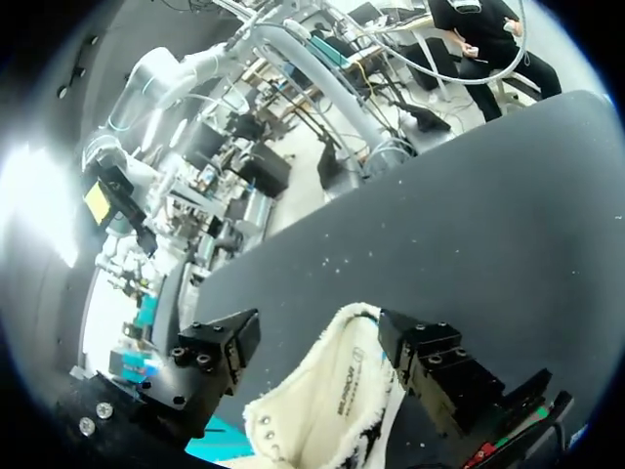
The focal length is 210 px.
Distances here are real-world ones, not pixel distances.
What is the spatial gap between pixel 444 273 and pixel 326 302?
0.139 metres

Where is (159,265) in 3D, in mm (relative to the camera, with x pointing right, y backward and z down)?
(-3499, -3542, 551)

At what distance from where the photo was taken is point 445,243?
172 millimetres

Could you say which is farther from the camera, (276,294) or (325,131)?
(325,131)

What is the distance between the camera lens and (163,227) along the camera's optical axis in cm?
304.2

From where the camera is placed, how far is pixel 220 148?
1864 mm

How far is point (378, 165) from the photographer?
103.2 centimetres

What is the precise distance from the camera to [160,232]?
292.9 centimetres

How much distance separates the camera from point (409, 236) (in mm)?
204

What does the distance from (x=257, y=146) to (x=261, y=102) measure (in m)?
2.252

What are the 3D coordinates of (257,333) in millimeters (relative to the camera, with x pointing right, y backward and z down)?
(-33, -100, 50)

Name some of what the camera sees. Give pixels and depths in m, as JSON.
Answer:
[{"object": "cream shoe", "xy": [337, 396], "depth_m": 0.142}]

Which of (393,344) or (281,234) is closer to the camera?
(393,344)

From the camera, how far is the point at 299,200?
1.937m

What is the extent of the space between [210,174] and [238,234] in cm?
78.9

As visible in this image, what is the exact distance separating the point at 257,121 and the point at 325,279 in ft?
14.049

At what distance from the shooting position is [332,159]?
43.53 inches

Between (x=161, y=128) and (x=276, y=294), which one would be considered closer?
(x=276, y=294)
